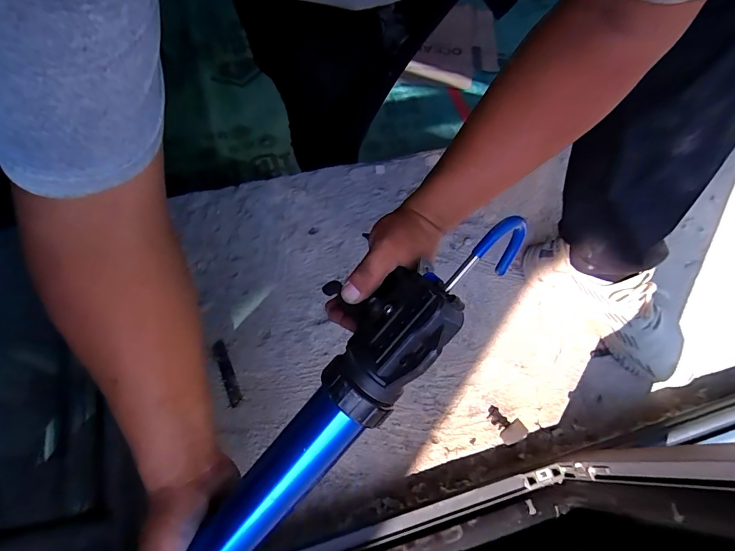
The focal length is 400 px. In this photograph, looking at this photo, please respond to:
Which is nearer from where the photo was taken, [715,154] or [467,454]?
[715,154]

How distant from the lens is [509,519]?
487 millimetres

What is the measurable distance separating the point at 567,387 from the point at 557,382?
0.054 feet

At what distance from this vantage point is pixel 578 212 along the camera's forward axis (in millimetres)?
540

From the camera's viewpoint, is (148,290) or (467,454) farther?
(467,454)

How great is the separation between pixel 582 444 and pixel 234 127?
4.864 feet

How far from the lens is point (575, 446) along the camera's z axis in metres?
0.597

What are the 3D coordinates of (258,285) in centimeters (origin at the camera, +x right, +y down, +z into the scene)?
(-18.1, 1.7, 66.5)

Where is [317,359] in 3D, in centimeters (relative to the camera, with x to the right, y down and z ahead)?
(-7.8, 13.2, 63.1)

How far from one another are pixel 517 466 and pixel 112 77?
626 millimetres

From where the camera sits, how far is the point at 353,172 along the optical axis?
774 millimetres

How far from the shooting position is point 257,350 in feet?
2.041

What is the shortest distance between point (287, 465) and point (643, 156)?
501 mm

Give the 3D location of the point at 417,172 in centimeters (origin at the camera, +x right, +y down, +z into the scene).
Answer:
(9.7, -20.4, 79.2)

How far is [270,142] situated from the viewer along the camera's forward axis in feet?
4.866

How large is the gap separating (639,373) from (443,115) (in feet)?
4.157

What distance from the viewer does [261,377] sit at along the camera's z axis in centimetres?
60.6

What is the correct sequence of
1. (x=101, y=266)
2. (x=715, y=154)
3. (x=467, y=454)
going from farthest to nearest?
(x=467, y=454)
(x=715, y=154)
(x=101, y=266)

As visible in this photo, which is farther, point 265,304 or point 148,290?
point 265,304

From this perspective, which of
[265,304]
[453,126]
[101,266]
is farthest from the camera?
[453,126]

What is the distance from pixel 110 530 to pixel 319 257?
17.71 inches

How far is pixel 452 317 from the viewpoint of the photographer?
1.019ft

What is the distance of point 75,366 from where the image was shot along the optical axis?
47.4 centimetres
